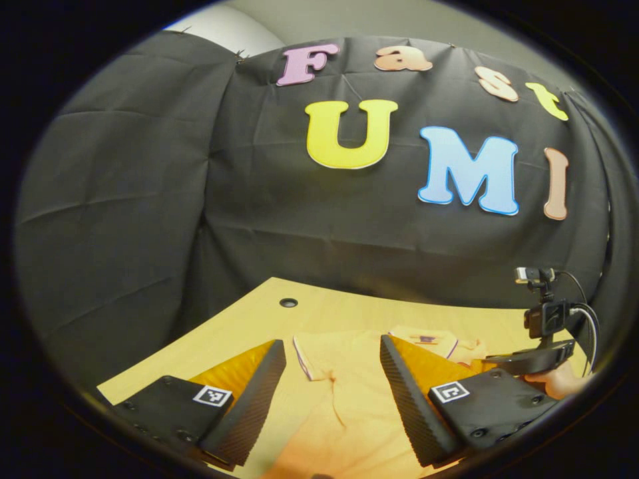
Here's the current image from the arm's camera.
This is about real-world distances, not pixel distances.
[INFO] the point at x=190, y=118 to the point at x=395, y=257 straight line: 119.5 centimeters
[INFO] farther of the point at x=190, y=118 and the point at x=443, y=99: The point at x=190, y=118
[INFO] depth at the point at x=436, y=149: 61.4 centimeters
[INFO] the point at x=395, y=257 range from camera: 69.6 centimeters
[INFO] farther from viewpoint the point at x=238, y=373 vs the point at x=262, y=181: The point at x=262, y=181
[INFO] lens-to-point at x=297, y=212 distance: 80.7 centimeters
